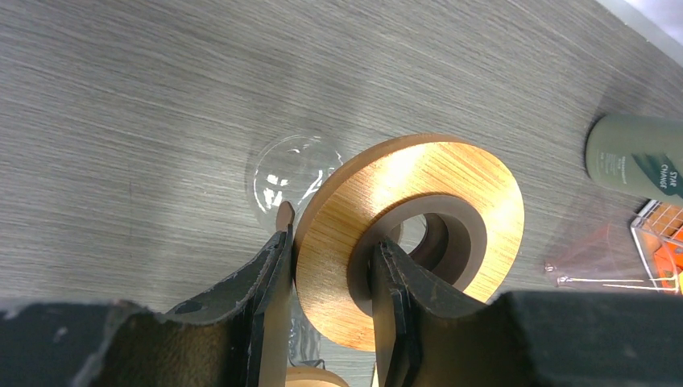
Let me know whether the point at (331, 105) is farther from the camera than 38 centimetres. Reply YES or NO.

NO

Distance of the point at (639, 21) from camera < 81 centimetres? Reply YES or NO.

YES

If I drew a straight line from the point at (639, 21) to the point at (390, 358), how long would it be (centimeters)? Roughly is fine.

46

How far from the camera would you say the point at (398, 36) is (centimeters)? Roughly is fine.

28

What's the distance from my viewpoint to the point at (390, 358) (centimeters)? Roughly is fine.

9

